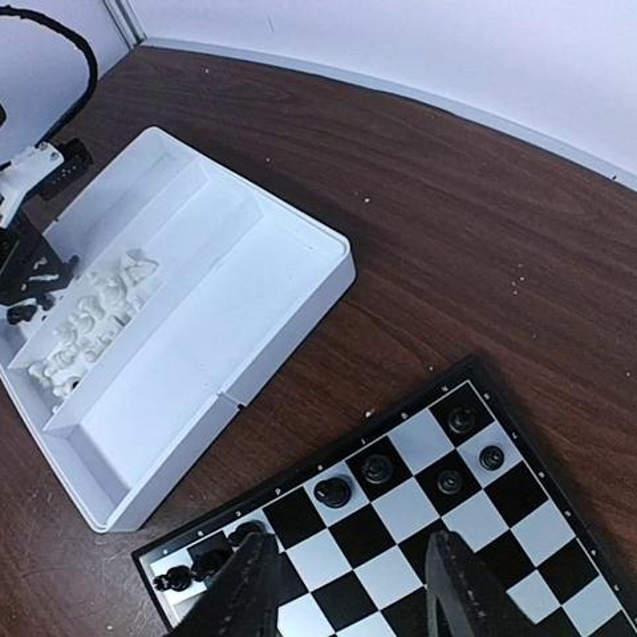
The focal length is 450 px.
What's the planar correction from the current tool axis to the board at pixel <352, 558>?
Right: 0.2cm, then down: 15.1cm
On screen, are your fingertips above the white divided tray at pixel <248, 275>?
Nope
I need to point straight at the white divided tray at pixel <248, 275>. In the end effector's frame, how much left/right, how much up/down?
Left: 8.0cm, then down: 2.7cm
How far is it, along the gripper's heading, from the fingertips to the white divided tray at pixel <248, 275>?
27.6cm
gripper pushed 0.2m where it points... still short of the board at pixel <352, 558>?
Nope
